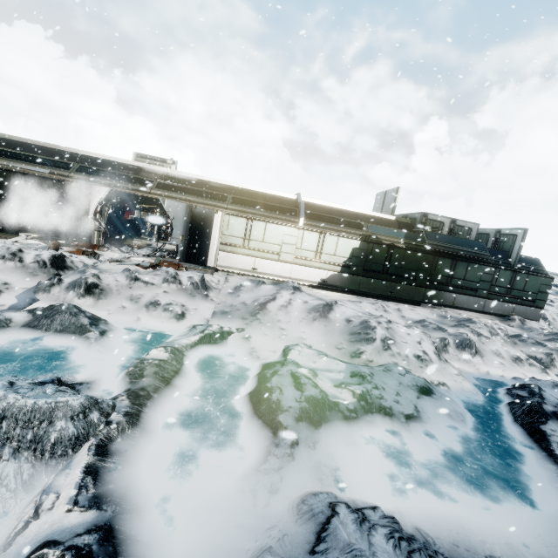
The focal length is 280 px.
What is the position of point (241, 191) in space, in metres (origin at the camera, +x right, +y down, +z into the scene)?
(-2.10, -4.85, 15.45)

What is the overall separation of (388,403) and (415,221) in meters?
13.5

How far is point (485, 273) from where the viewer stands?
584 inches

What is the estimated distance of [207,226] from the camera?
13266 millimetres

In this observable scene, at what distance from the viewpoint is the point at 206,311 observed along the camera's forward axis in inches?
379

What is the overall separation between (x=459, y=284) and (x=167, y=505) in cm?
1600

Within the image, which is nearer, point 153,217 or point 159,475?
point 159,475

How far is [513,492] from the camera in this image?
4.80 m

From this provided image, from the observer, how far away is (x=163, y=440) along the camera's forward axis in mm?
4398

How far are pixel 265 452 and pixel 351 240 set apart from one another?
1126 centimetres

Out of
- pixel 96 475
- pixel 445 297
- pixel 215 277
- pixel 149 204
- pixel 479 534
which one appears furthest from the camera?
pixel 149 204

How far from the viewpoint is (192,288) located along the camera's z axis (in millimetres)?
10250

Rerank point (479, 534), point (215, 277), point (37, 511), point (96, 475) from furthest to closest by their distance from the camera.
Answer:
point (215, 277), point (479, 534), point (96, 475), point (37, 511)

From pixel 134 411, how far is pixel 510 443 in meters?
7.79

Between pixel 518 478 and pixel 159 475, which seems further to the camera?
pixel 518 478

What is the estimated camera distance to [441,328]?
10938 millimetres

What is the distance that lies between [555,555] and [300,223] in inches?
482

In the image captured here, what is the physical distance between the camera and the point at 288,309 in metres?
10.1

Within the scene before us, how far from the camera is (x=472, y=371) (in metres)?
9.45

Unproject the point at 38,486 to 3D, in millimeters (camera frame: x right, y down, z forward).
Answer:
(-2843, 2451, 3303)

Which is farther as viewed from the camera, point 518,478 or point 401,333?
point 401,333

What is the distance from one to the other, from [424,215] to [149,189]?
14.7 m

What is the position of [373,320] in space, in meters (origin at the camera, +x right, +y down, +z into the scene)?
(3.33, 1.46, 9.82)
